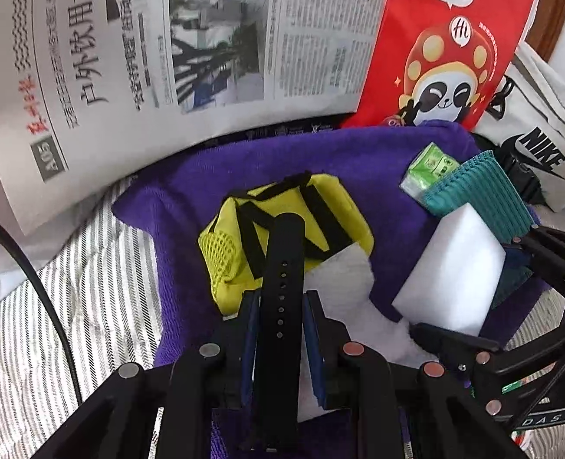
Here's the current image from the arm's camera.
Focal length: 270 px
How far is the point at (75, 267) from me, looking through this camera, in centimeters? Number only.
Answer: 15.5
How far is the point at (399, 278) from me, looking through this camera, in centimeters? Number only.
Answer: 17.8
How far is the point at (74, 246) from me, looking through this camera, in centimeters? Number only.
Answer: 16.2
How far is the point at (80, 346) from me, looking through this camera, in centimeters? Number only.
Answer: 12.6
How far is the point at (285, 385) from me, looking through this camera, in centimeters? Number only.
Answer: 9.8
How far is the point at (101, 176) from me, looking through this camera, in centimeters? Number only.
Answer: 11.4
